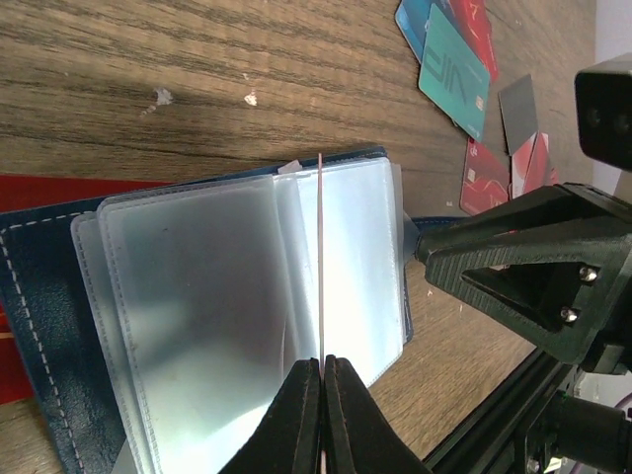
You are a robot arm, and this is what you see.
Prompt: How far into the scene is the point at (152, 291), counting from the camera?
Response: From the viewpoint of this photo, the point at (152, 291) is 0.100 m away.

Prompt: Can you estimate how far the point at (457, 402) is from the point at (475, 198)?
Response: A straight line from the point at (475, 198) to the point at (457, 402) would be 0.145 m long.

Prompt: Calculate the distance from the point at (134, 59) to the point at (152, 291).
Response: The 3D distance between the point at (134, 59) and the point at (152, 291) comes to 0.067 m.

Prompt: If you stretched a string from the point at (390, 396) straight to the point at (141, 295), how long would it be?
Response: In the real scene, the point at (390, 396) and the point at (141, 295) are separated by 0.157 m, point to point.

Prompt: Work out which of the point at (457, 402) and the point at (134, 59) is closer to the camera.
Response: Checking the point at (457, 402) against the point at (134, 59), the one with less depth is the point at (134, 59).

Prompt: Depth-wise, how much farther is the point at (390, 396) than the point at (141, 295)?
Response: The extra depth of the point at (390, 396) over the point at (141, 295) is 0.112 m.

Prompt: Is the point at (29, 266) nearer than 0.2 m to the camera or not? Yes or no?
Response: Yes.

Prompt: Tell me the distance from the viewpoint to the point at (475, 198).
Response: Looking through the camera, the point at (475, 198) is about 0.279 m away.

